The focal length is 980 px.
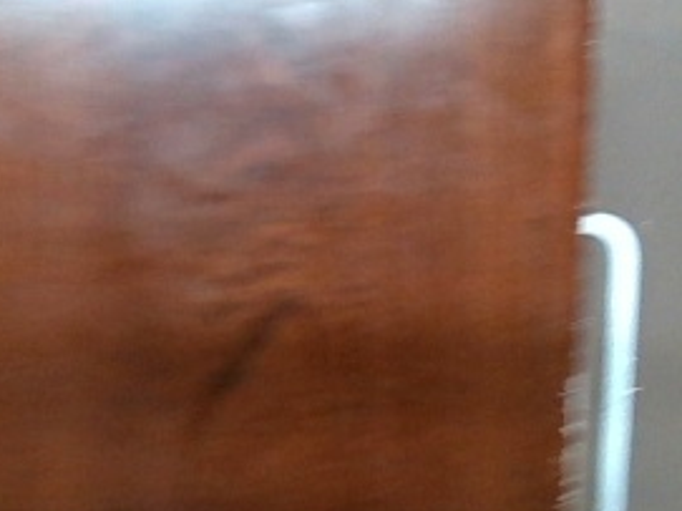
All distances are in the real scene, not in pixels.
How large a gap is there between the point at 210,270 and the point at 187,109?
0.054m

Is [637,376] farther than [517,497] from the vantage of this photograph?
Yes

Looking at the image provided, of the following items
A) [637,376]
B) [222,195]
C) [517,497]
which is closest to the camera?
[222,195]

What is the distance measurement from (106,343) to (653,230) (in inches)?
13.33

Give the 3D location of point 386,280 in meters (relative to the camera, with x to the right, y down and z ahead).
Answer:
(0.015, 0.009, 0.333)

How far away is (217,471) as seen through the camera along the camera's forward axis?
13.32 inches

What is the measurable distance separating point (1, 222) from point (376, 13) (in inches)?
5.62

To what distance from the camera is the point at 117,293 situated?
0.327 meters

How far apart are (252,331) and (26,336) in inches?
3.07

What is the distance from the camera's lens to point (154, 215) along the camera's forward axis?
1.063 feet

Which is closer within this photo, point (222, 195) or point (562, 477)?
point (222, 195)

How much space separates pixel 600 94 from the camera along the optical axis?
1.776 feet

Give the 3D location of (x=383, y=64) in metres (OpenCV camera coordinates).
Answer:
(0.013, -0.062, 0.324)

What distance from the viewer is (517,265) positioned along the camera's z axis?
1.101 ft

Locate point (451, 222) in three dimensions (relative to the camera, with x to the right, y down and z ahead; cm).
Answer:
(3.6, -1.1, 33.2)

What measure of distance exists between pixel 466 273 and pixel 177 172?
103 millimetres

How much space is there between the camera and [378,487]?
34.3 cm

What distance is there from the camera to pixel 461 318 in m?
0.337

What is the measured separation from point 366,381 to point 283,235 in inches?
2.28

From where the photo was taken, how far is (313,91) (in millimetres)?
323

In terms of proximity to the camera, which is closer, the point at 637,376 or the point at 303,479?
the point at 303,479

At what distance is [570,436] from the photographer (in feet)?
1.136

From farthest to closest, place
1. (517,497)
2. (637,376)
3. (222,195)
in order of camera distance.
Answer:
(637,376)
(517,497)
(222,195)
